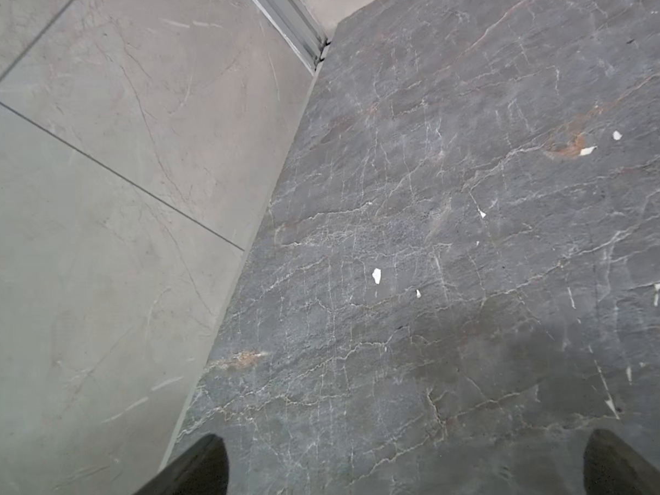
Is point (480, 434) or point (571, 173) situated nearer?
point (480, 434)

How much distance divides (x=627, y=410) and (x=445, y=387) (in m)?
0.072

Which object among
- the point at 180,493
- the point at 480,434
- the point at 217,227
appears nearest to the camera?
the point at 180,493

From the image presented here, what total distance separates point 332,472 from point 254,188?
337mm

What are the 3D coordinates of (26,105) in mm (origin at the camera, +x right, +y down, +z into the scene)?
(-223, -100, 334)

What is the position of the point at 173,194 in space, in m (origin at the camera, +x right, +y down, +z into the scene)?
(-0.147, -0.048, 0.401)

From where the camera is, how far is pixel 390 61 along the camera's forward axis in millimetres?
331

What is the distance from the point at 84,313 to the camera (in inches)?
13.42

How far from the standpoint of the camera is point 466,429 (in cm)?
14.4

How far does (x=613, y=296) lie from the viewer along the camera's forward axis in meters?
0.126

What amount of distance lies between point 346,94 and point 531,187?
0.233m

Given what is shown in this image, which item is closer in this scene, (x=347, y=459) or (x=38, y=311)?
(x=347, y=459)

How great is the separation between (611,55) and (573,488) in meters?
0.201

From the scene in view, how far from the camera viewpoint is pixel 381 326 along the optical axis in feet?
0.658

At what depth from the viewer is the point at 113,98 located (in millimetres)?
374

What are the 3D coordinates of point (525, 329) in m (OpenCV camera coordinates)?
(0.085, 0.033, 0.145)

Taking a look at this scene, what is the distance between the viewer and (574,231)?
0.486ft

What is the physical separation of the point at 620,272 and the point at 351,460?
14.5cm

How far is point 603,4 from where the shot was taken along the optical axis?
0.195 meters

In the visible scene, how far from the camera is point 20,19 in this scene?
0.337 metres

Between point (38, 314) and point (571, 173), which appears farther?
point (38, 314)

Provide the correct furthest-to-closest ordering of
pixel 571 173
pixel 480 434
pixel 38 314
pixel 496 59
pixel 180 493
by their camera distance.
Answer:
pixel 38 314 → pixel 496 59 → pixel 571 173 → pixel 480 434 → pixel 180 493

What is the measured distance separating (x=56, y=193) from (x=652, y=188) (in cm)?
40.2
